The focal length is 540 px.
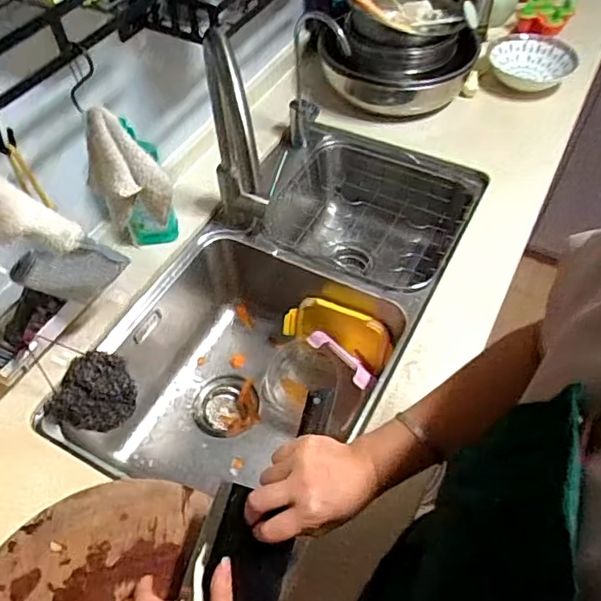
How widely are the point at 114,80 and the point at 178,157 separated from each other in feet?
0.517

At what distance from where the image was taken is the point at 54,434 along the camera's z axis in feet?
2.318

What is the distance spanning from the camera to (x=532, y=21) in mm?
1104

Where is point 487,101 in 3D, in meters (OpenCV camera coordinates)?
(0.356, -0.379, 1.035)

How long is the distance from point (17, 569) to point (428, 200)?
816mm

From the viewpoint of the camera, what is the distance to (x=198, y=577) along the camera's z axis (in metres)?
0.504

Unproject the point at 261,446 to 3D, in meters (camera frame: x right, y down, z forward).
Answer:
(-0.063, 0.236, 0.877)

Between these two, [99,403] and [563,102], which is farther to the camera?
[563,102]

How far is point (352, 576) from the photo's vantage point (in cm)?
57.5

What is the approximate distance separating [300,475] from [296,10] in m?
0.889

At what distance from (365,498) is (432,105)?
765mm

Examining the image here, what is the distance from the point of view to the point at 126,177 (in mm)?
597

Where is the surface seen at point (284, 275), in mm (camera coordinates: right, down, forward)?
(-28, -46, 976)

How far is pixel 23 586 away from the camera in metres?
0.541

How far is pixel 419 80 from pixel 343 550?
30.30 inches

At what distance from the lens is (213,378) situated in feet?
3.108

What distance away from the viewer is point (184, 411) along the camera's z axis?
91.1 cm

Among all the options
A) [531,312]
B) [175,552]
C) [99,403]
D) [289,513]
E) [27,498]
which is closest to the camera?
[289,513]

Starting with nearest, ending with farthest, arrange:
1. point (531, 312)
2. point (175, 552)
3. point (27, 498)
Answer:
point (175, 552)
point (27, 498)
point (531, 312)

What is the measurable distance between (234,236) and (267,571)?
536 mm

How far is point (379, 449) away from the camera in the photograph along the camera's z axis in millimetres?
502

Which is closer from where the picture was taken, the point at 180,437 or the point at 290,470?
the point at 290,470

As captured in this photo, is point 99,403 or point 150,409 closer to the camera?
point 99,403
